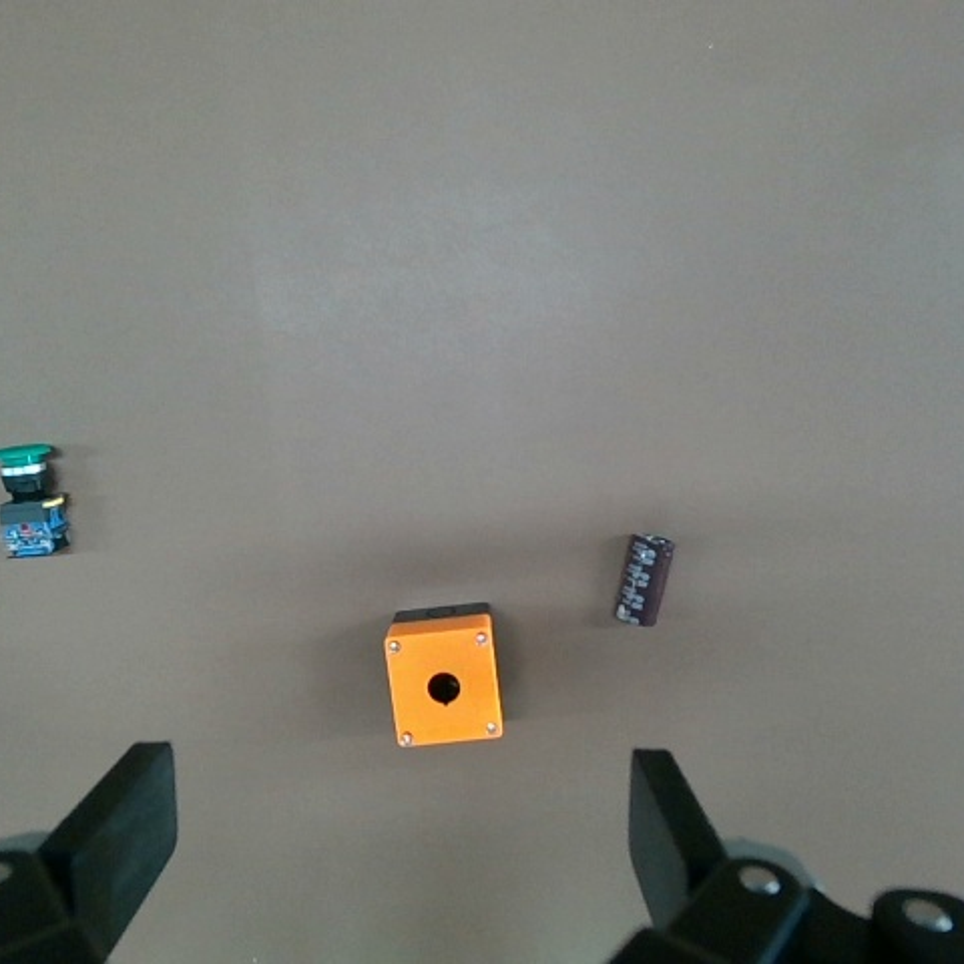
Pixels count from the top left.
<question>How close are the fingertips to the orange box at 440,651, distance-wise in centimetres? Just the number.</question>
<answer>36.1</answer>
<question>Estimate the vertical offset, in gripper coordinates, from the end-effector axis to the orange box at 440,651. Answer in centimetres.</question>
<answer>down 9.3</answer>
